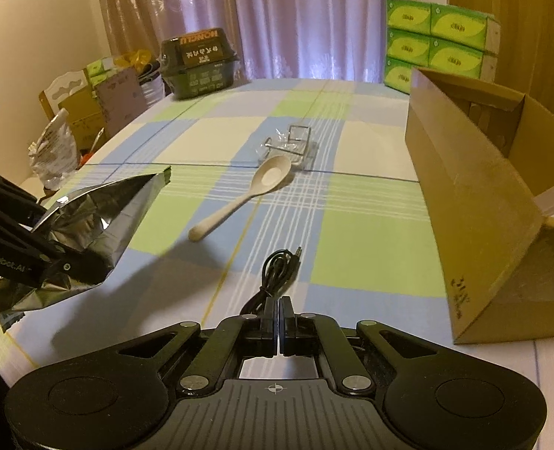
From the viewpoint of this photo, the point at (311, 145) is 16.0 inches away.
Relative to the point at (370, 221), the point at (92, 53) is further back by 42.6 inches.
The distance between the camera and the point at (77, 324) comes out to 8.2 inches.
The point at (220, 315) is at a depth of 8.5 inches.
